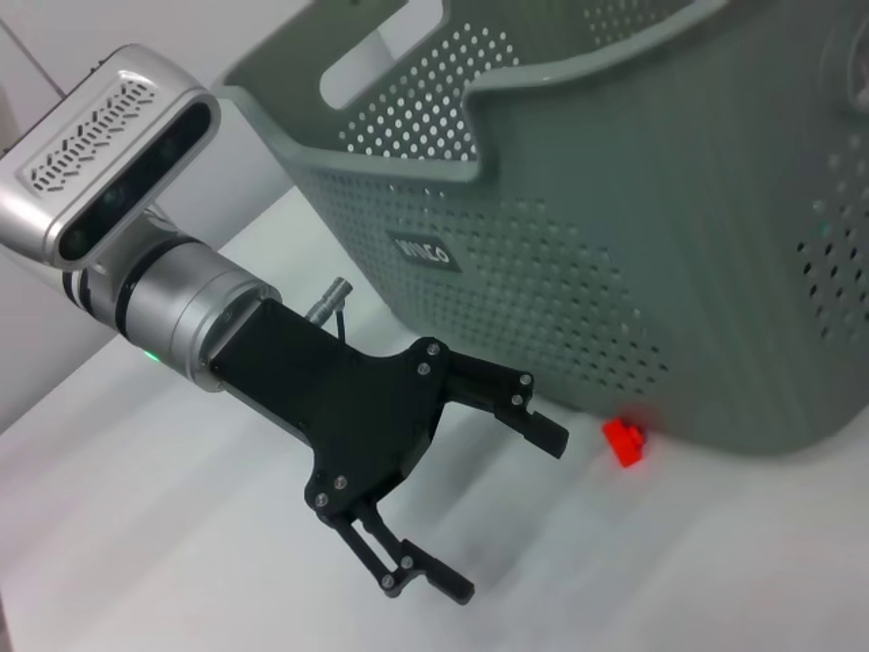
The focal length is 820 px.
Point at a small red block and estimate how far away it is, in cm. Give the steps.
Position in the image: (625, 440)
Endpoints: (615, 420), (637, 460)
Apparent size = sqrt((637 - 615)**2 + (460 - 420)**2) = 46 px
Physical size ~ 2.0 cm
Distance from the camera = focal length * physical size / apparent size = 820 * 2.0 / 46 = 35.7 cm
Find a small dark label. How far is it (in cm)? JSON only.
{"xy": [421, 254], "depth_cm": 40.7}
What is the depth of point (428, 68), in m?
0.568
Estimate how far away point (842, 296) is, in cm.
29.6
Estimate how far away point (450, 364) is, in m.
0.346
